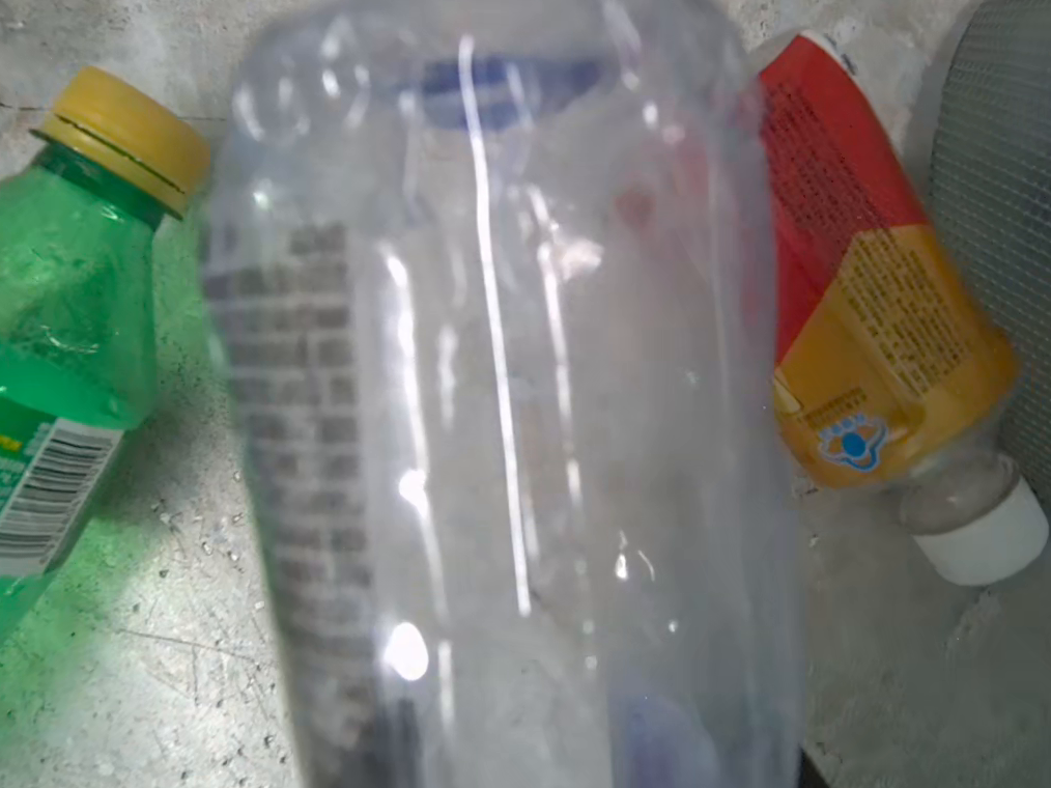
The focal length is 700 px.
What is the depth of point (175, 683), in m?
0.178
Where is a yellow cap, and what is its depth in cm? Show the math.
Pixel: (110, 121)
Opposite edges: (110, 171), (154, 100)
Size in pixels = √((154 - 110)² + (171 - 100)²) = 84 px
Physical size ≈ 1.7 cm
Distance from the camera = focal length · physical size / size in pixels = 700 · 1.7 / 84 = 14.2 cm
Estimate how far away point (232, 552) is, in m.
0.182
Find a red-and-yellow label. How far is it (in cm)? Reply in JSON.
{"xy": [898, 367], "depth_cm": 16.2}
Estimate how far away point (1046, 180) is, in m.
0.165
